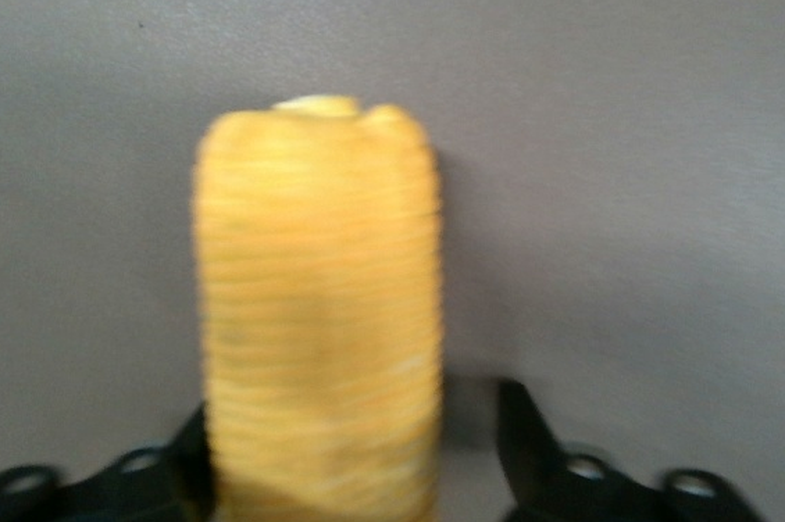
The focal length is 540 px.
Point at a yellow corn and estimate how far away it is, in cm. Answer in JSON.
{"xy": [318, 331], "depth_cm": 10.5}
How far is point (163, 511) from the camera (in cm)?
9.1
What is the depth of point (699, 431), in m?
0.145
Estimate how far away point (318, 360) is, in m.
0.105
